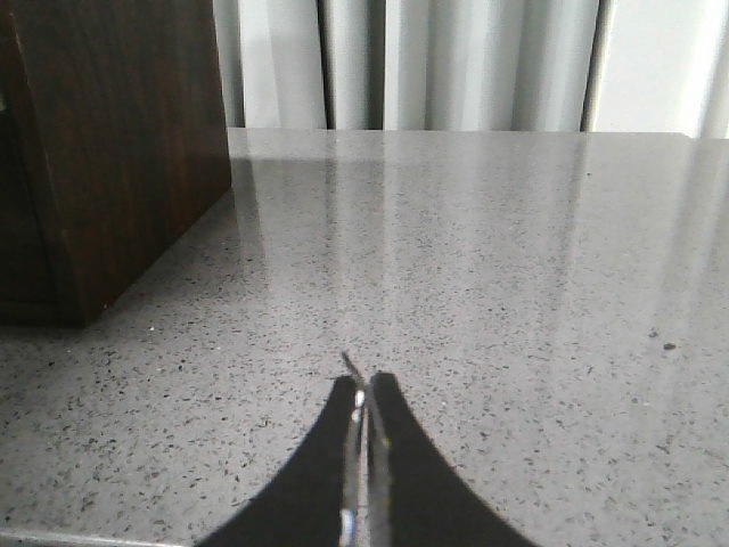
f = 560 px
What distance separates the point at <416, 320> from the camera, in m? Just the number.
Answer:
0.31
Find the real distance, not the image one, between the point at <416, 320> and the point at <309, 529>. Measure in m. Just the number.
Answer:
0.24
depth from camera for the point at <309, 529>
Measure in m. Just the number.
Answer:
0.06
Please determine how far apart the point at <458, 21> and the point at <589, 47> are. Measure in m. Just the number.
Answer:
0.16
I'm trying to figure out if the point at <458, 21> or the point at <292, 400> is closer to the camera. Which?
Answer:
point at <292, 400>
